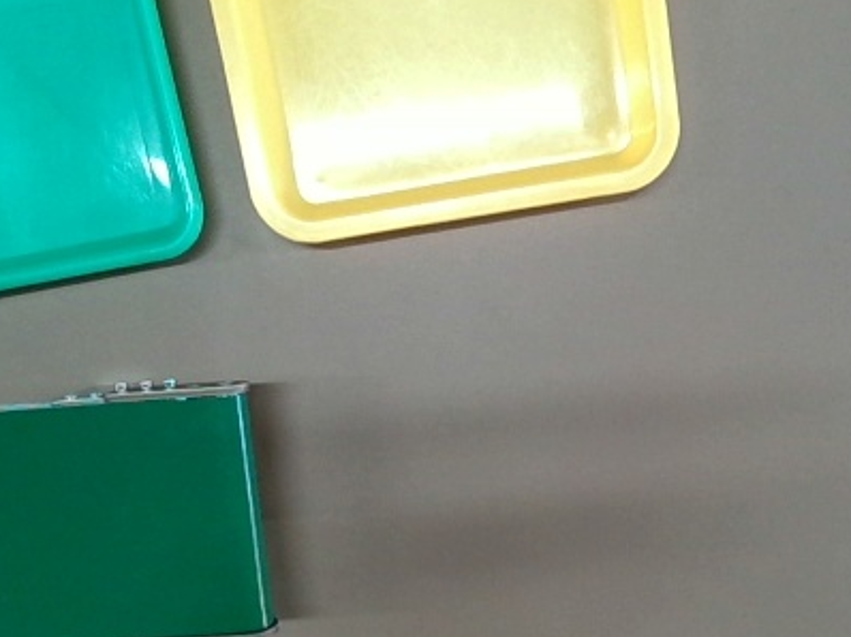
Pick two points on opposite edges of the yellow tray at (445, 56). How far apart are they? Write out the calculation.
Real size ≈ 26.2 cm
Edge pixels: (226, 70), (666, 18)
Size in the image = √((666 - 226)² + (70 - 18)²) = 443 px
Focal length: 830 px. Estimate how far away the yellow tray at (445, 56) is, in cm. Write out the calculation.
Depth = focal length · real size / size in the image = 830 · 26.2 / 443 = 49.1 cm
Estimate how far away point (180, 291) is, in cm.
53.8
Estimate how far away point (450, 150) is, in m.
0.52
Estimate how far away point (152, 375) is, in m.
0.55
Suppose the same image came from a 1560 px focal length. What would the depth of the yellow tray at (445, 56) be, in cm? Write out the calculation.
Depth = focal length · real size / size in the image = 1560 · 26.2 / 443 = 92.3 cm
